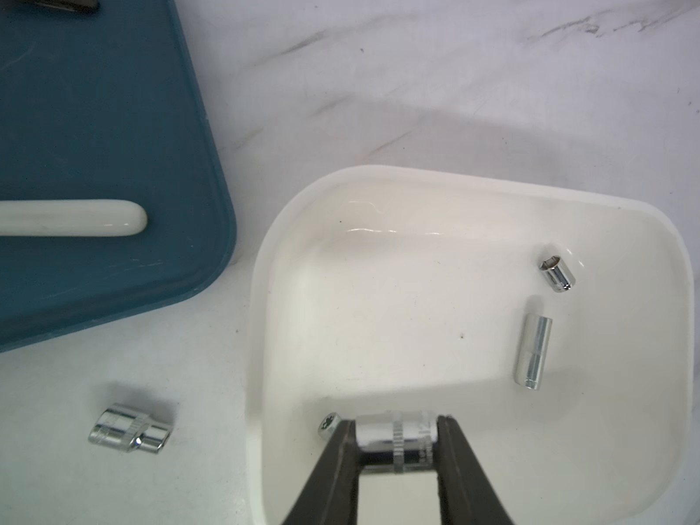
How much farther from the camera is the storage box at (x=365, y=296) than pixel (x=430, y=464)?
10 cm
The white handle at (x=46, y=217) or pixel (x=215, y=50): which one is nearer the camera?
the white handle at (x=46, y=217)
between pixel (x=578, y=390) and the held socket at (x=398, y=442) which is further from camera
pixel (x=578, y=390)
What depth does the camera see pixel (x=594, y=329) at?
21 cm
